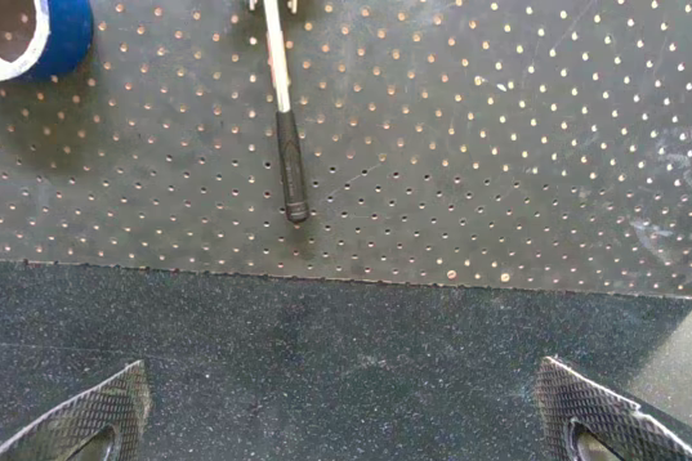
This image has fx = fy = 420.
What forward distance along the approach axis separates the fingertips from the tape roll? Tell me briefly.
Roughly 24.3 cm.

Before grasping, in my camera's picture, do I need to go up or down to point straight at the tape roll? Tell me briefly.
Looks like up.

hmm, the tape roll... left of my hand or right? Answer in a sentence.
The answer is left.

